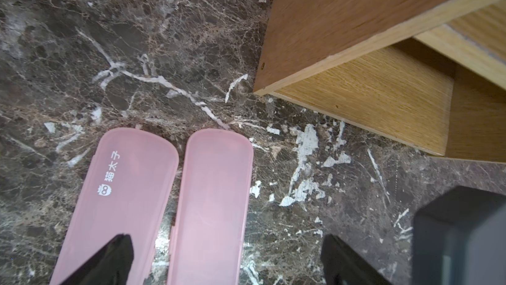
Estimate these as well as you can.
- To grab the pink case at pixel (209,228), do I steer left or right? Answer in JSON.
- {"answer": "left"}
